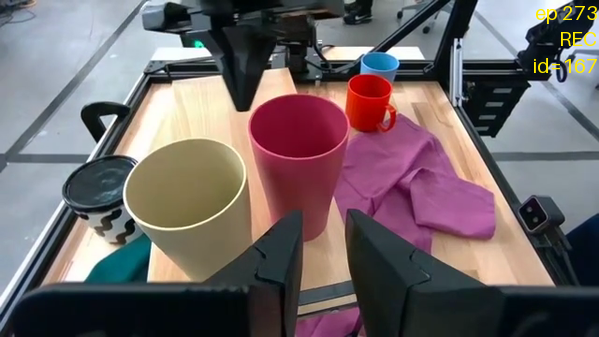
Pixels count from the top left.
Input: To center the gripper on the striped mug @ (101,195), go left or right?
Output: left
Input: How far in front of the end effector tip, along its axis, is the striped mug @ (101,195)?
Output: about 0.27 m
